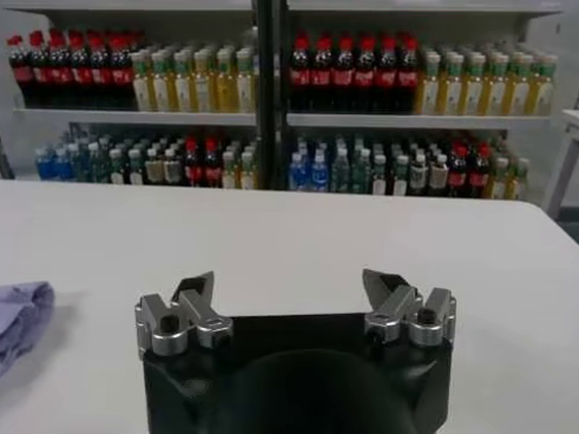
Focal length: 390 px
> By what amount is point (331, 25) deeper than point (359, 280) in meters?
1.066
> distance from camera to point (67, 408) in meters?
0.286
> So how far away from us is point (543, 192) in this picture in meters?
1.356
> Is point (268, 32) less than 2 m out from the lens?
yep
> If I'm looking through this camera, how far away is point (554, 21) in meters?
1.294
